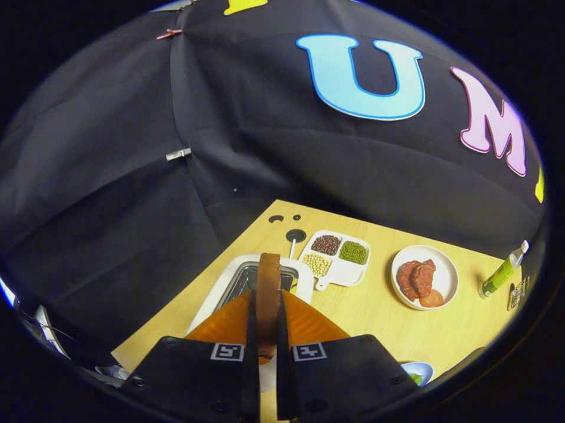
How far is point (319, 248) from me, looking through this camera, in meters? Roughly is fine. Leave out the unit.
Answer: 0.45
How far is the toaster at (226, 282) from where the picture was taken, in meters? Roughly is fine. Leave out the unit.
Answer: 0.21
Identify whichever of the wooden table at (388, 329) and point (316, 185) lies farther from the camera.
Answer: point (316, 185)
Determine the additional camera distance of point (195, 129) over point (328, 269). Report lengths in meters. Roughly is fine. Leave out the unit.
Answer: 0.19
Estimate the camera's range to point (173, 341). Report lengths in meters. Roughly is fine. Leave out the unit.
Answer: 0.06
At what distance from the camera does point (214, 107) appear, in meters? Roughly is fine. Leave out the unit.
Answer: 0.55
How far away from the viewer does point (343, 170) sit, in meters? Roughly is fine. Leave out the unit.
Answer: 0.52
